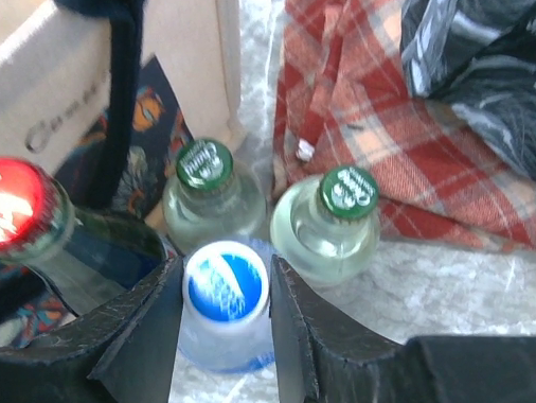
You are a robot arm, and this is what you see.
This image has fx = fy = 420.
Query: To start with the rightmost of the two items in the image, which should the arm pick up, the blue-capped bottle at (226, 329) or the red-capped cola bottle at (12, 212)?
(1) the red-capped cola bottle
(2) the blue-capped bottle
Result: 2
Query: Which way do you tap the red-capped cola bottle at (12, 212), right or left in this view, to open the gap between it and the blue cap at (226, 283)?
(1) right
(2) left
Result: 2
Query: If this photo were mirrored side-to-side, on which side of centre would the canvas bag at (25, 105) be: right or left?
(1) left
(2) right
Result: 2
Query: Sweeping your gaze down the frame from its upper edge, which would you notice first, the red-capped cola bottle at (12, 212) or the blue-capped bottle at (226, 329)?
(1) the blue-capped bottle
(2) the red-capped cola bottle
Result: 2
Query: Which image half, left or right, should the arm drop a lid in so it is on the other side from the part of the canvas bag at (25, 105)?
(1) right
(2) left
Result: 1
